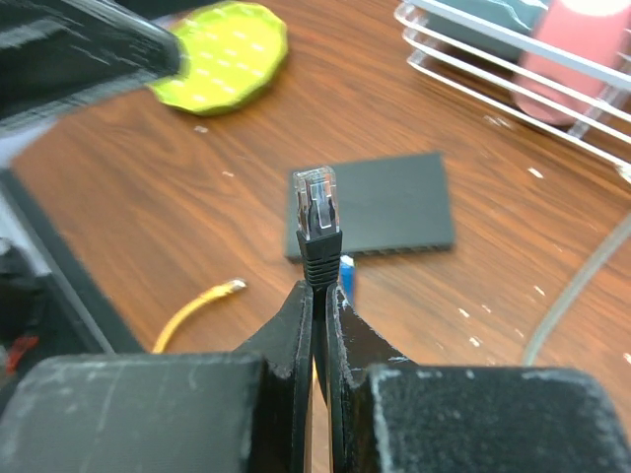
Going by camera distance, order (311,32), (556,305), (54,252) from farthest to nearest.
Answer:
1. (311,32)
2. (54,252)
3. (556,305)

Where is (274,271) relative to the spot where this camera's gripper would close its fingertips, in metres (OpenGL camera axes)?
(-0.048, -0.012, -0.249)

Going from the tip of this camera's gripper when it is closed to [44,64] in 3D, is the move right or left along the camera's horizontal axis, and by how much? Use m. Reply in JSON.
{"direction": "left", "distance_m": 0.090}

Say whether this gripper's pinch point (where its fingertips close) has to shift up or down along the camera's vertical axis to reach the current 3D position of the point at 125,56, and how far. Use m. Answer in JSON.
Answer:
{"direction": "up", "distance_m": 0.078}

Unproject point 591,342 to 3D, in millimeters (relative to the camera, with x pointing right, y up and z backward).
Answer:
(217, -81, -311)

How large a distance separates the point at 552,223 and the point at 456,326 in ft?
0.44

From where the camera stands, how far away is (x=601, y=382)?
0.30 meters

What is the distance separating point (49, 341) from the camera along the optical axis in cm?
41.4

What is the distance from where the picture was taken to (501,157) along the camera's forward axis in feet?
1.29

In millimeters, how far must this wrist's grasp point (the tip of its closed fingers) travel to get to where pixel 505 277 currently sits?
257

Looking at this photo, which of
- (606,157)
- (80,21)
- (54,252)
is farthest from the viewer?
(54,252)

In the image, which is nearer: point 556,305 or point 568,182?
point 556,305

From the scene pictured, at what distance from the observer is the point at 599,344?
1.014 ft

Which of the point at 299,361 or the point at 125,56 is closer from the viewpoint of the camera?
the point at 299,361

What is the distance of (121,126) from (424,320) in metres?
0.48

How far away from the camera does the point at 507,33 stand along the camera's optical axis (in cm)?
31.0

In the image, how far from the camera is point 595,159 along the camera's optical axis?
37.1cm

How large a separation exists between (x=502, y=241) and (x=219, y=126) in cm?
36.0

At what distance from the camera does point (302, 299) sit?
0.395ft

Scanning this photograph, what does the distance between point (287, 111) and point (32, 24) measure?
376 mm

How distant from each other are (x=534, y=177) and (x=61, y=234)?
549 mm

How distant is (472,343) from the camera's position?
330 mm

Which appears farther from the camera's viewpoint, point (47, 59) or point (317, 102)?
point (317, 102)

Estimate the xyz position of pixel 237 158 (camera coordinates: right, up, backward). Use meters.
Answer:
(-0.104, 0.102, -0.468)

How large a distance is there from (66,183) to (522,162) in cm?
56.0

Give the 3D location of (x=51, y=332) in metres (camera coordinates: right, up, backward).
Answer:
(-0.296, -0.098, -0.418)

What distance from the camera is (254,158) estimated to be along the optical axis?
46.2 centimetres
